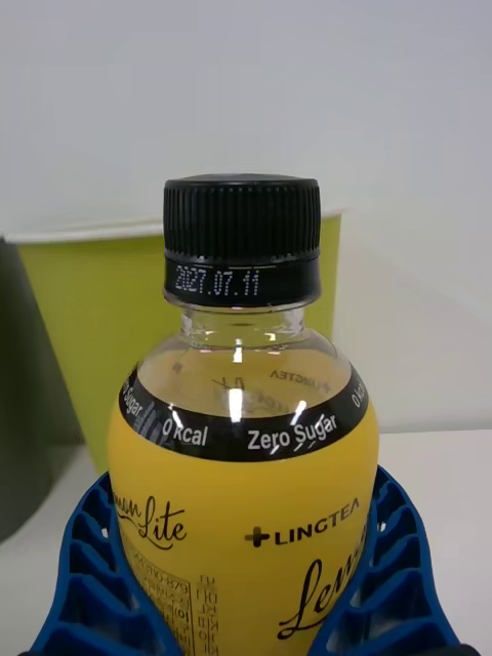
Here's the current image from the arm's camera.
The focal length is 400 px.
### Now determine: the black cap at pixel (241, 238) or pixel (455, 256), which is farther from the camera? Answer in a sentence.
Of the black cap at pixel (241, 238) and pixel (455, 256), the camera is farther from pixel (455, 256).

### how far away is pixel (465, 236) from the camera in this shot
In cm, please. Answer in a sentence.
The camera sees pixel (465, 236) at a depth of 34.5 cm.

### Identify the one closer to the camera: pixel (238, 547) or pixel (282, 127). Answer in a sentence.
In this photo, of pixel (238, 547) and pixel (282, 127), the one closer to the camera is pixel (238, 547).

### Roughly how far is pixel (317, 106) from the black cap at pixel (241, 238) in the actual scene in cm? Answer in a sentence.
From pixel (317, 106) to the black cap at pixel (241, 238) it is 25.9 cm.

